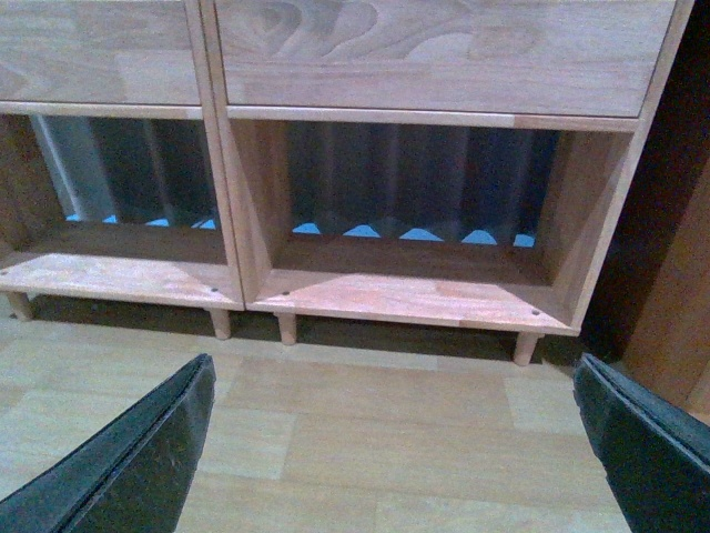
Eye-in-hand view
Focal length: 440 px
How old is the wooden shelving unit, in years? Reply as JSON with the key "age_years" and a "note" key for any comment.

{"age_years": null, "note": "The photo can't show how old the shelving unit is."}

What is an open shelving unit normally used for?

Storing or displaying things

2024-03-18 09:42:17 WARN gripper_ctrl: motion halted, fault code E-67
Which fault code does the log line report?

The log line reports fault code E-67.

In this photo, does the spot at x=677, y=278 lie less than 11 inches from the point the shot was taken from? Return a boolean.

False

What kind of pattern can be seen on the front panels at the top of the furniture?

Wavy wood grain

